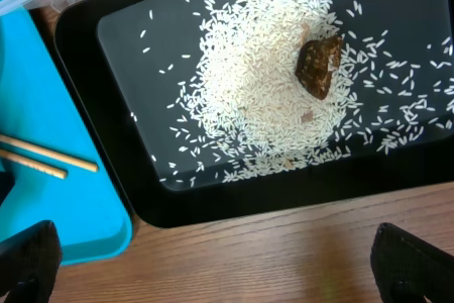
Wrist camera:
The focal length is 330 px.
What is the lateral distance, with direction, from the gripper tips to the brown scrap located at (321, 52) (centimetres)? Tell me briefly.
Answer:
Around 7.0 cm right.
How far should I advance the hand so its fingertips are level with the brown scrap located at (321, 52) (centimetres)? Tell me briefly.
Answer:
Something like 14.4 cm.
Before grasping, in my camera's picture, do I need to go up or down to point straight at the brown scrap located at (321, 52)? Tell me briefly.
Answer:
Direction: up.
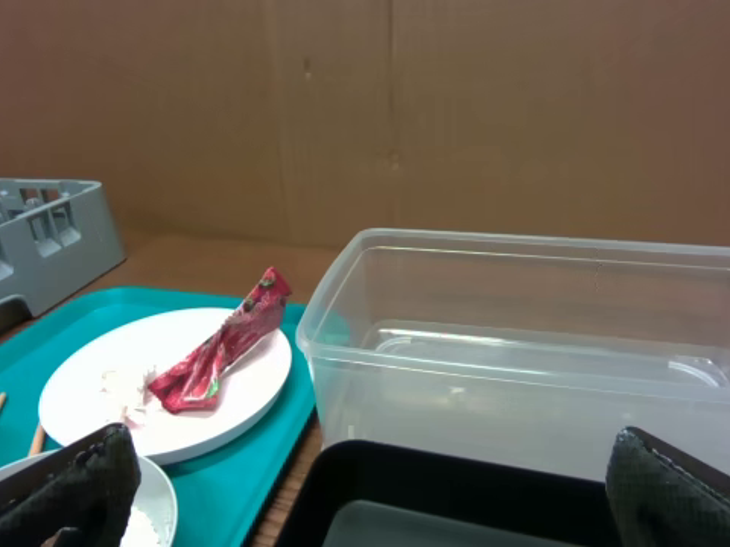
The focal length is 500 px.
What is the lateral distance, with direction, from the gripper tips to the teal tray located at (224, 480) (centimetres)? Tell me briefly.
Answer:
Around 9.5 cm left.
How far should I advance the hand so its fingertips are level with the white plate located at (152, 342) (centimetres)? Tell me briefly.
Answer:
Something like 30.7 cm.
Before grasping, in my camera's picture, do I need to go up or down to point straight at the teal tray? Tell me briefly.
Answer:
Direction: down.
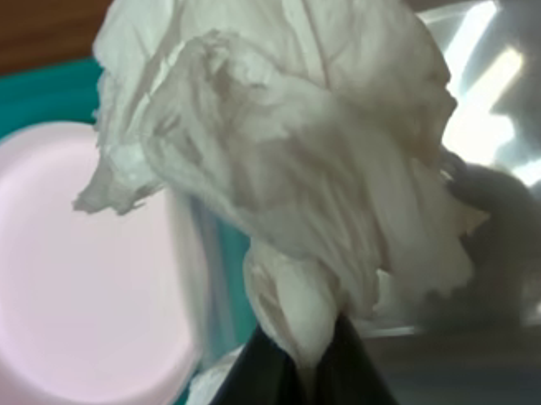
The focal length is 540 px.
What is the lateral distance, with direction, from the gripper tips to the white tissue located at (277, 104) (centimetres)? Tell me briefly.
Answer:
Around 0.5 cm left.
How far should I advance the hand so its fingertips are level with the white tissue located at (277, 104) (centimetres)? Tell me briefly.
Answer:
Something like 3.0 cm.
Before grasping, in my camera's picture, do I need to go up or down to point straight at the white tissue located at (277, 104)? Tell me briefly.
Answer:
Direction: up.
